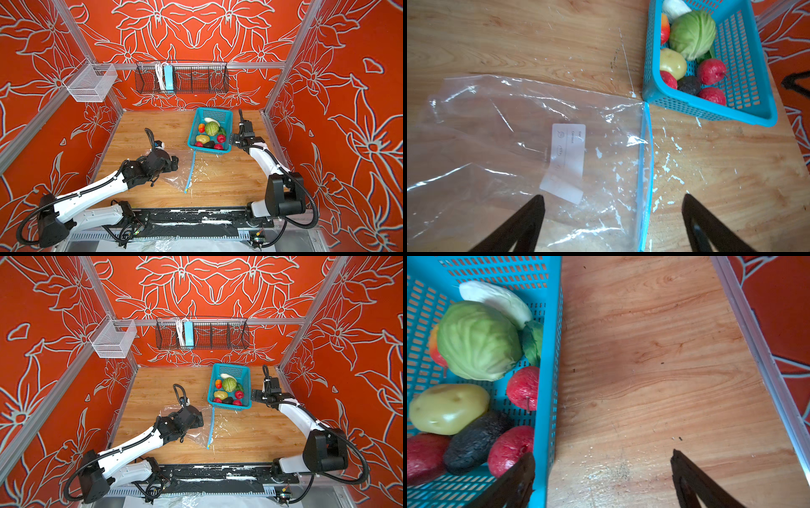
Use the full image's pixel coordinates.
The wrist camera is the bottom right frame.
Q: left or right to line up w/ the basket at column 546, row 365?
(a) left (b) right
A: a
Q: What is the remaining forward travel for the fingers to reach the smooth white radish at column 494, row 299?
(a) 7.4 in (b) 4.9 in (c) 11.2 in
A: a
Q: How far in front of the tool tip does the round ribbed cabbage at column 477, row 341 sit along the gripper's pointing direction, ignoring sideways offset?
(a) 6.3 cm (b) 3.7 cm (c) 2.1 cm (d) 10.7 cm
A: d
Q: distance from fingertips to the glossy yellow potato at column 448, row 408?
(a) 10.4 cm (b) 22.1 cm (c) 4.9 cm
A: b
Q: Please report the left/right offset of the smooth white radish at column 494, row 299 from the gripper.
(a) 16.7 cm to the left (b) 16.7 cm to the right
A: a
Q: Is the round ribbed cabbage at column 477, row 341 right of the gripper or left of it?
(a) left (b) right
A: a
